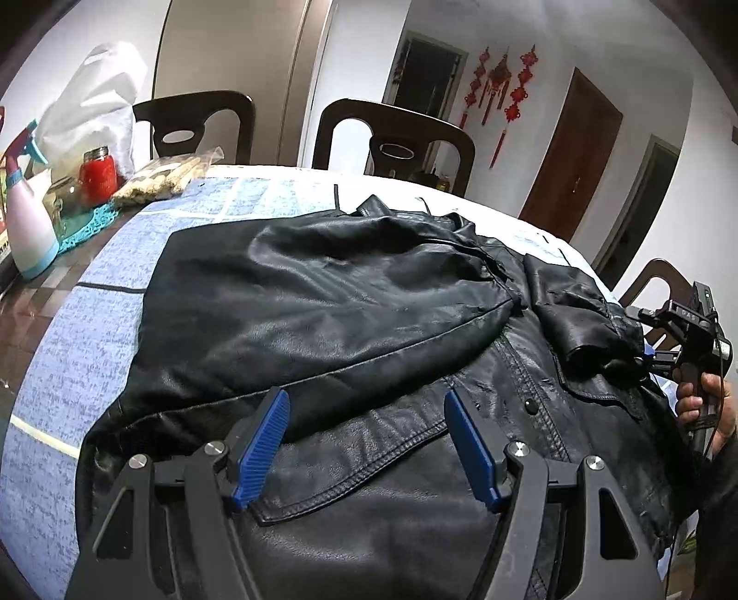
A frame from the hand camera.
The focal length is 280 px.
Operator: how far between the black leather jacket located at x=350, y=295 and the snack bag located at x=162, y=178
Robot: 390 mm
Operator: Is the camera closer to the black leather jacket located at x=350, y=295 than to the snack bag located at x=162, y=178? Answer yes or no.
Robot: yes
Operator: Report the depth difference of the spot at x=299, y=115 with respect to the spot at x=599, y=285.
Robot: 344 mm
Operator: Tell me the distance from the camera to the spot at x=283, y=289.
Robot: 207 mm
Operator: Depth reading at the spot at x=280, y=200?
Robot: 373 mm
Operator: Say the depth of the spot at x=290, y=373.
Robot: 152 mm
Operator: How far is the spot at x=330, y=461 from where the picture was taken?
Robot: 137 mm
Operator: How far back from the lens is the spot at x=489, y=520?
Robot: 121 mm
